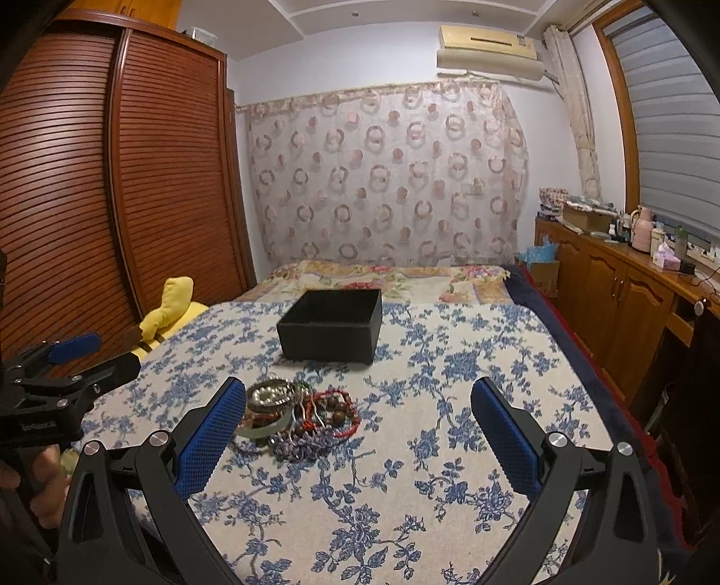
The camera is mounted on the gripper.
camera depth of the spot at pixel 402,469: 21 centimeters
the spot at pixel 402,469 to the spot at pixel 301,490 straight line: 9 centimeters
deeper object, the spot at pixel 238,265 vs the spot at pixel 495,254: the spot at pixel 495,254
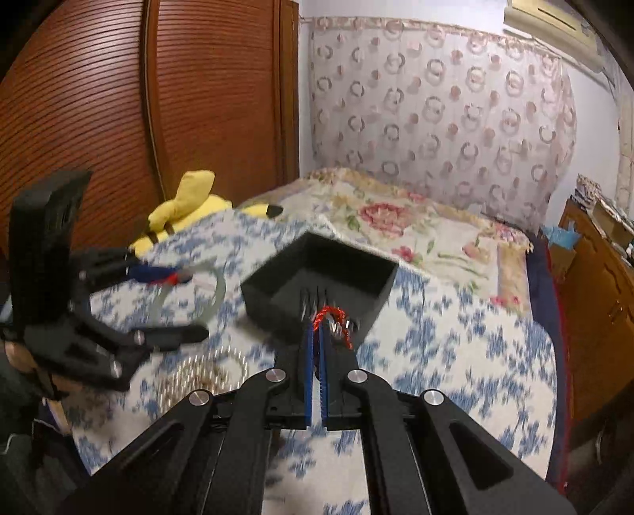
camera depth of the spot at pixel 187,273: 19 centimeters
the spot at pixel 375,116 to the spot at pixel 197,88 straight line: 150 centimeters
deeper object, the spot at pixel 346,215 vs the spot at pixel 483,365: the spot at pixel 346,215
